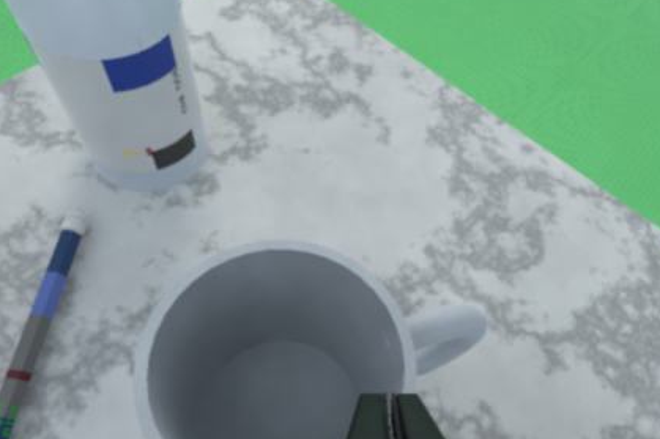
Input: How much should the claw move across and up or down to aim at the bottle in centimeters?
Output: 8.7 to the left, 7.0 up
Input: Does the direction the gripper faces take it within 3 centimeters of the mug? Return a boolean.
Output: false
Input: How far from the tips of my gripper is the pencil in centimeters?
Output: 15.0
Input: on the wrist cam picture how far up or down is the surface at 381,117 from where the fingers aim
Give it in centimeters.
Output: 3.9 up
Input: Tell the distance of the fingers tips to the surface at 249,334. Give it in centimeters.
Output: 8.9
